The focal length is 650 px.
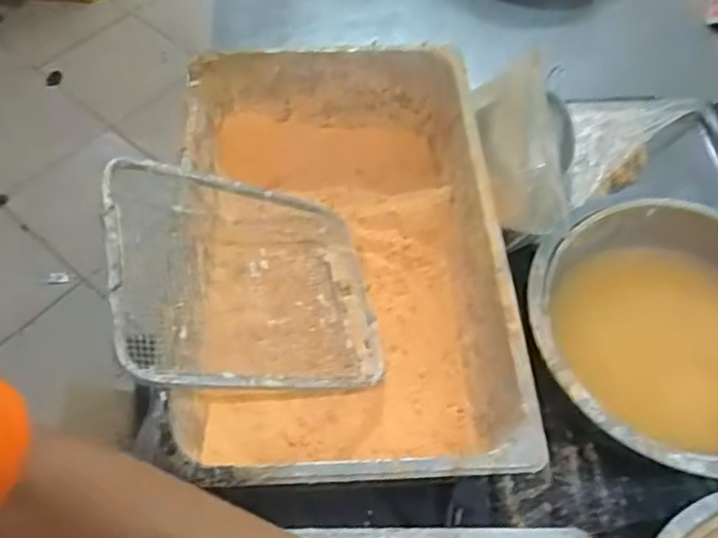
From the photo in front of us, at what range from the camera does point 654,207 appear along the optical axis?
0.716m

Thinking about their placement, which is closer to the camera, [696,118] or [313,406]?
[313,406]

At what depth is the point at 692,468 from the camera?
1.849 ft

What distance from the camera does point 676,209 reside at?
2.329ft

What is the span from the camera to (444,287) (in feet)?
2.555

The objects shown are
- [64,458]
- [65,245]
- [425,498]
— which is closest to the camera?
[64,458]

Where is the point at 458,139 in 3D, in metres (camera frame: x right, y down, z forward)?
(0.114, -0.149, 0.759)

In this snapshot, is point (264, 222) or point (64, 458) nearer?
point (64, 458)

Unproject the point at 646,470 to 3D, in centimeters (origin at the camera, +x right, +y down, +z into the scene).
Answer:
(29.5, 20.8, 67.0)

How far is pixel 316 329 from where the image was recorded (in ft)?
2.317

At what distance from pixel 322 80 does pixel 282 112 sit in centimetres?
7.2

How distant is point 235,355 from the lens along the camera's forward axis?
70.1cm

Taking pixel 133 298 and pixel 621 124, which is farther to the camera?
pixel 621 124

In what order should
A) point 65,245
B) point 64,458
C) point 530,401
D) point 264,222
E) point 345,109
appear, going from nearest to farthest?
point 64,458 → point 530,401 → point 264,222 → point 345,109 → point 65,245

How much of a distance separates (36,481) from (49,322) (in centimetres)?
144.4

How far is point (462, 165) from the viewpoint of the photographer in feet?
2.443

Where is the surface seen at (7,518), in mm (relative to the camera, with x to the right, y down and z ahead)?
(-202, 144, 370)

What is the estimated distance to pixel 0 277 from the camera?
1.761m

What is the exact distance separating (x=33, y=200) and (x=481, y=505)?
1627 millimetres

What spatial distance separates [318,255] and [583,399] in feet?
1.071

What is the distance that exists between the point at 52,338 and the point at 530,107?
1.451 metres

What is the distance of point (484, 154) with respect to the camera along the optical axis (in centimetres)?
72.7

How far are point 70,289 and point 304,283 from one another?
1.209 metres
